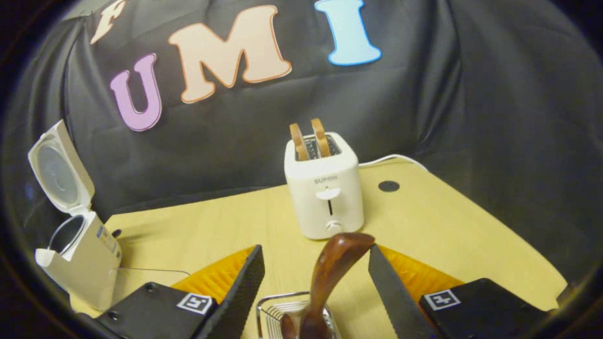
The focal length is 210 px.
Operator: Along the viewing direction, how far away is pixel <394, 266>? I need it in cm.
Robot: 10.4
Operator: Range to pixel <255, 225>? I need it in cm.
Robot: 44.8
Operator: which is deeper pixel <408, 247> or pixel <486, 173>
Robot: pixel <486, 173>
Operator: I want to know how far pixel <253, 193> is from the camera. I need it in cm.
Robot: 59.3
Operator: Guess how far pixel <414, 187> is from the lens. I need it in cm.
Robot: 45.4
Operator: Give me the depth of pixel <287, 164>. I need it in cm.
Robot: 35.0
